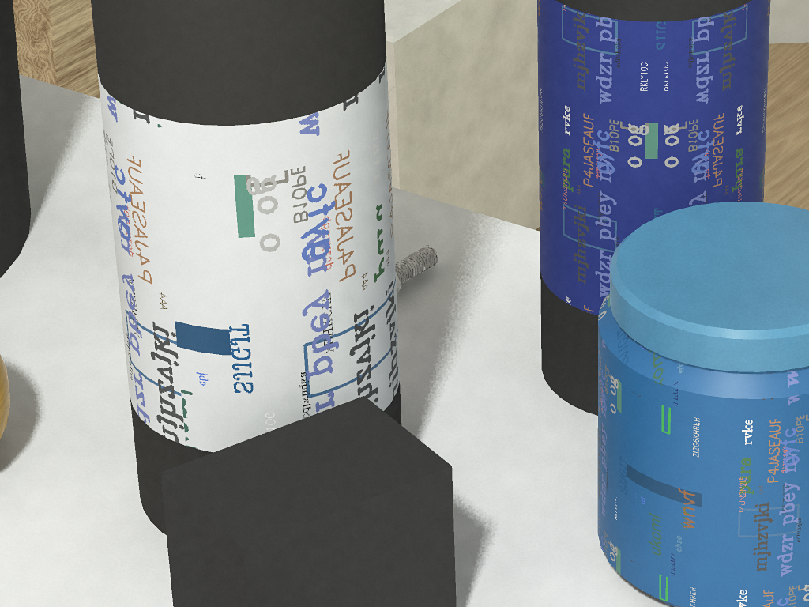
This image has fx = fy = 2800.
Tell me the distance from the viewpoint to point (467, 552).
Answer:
896 mm
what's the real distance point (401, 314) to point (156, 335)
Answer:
176 mm
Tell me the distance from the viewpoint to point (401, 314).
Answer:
1026 mm
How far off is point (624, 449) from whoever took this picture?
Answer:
847 mm
